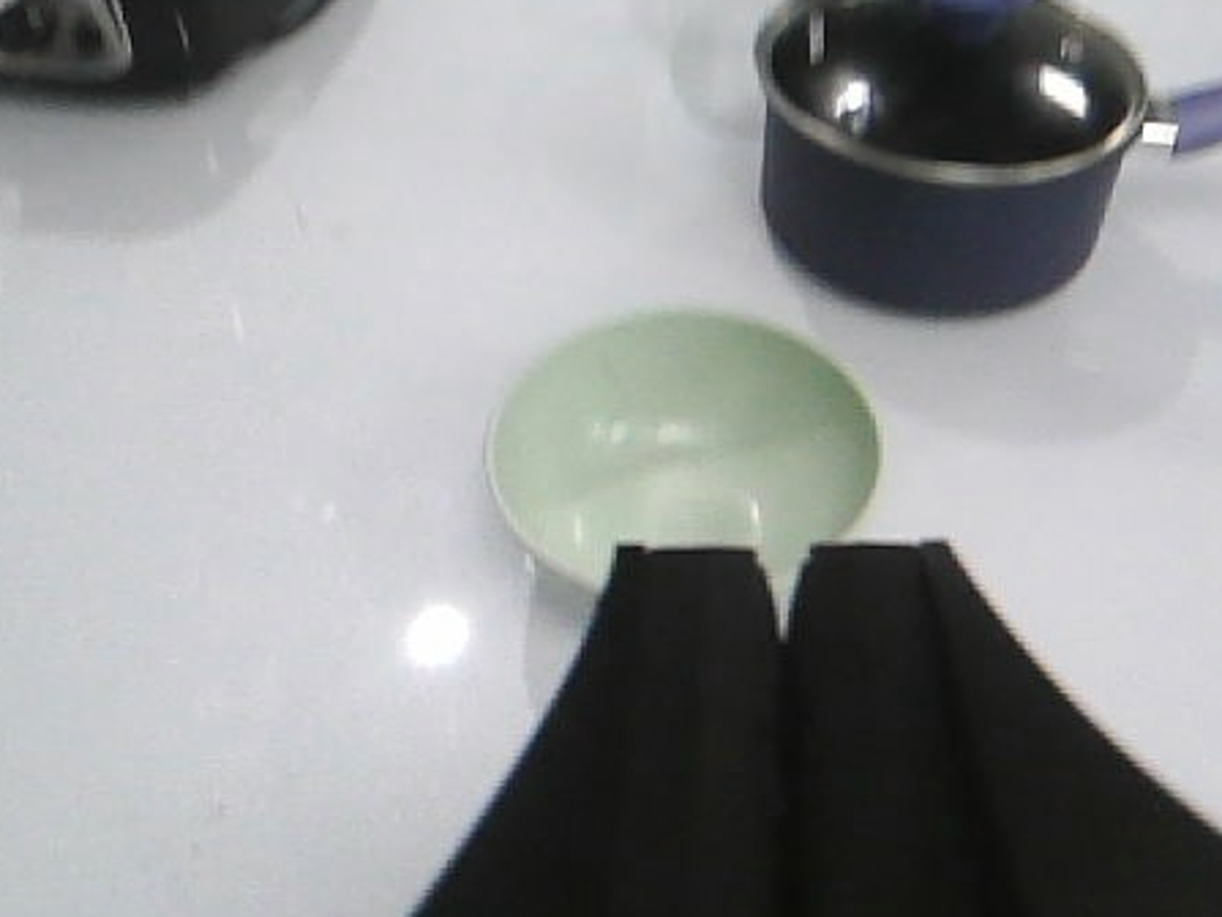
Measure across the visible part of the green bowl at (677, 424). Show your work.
Physical span: about 13.7 cm
Edges: (486, 458), (876, 435)
Apparent span = sqrt((876 - 486)^2 + (458 - 435)^2) = 391 px
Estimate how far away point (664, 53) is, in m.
0.75
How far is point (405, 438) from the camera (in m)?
0.53
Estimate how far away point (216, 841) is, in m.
0.41
